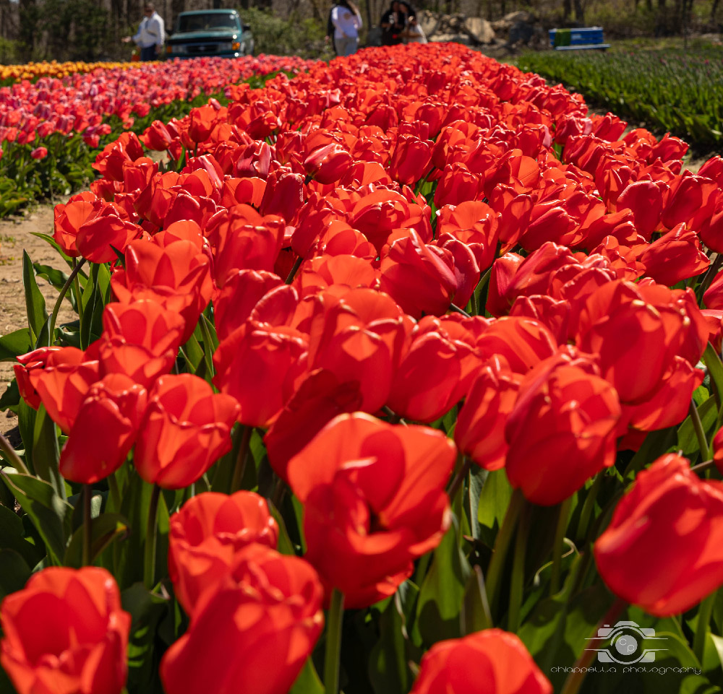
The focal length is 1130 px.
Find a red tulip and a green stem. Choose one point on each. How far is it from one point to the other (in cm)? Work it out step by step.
Red tulip: pixel (371, 502), depth: about 54.0 cm
Green stem: pixel (518, 572), depth: about 65.2 cm
Gap in the image plane: about 10.3 cm
Depth gap = 65.2 - 54.0 = 11.2 cm
Distance = sqrt(gap in the image plane^2 + depth gap^2) = sqrt(10.3^2 + 11.2^2) = 15.2 cm
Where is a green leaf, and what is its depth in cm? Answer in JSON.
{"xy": [443, 591], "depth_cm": 64.6}
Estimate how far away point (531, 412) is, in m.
0.583
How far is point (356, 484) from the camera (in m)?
0.528
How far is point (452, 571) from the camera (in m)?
0.644
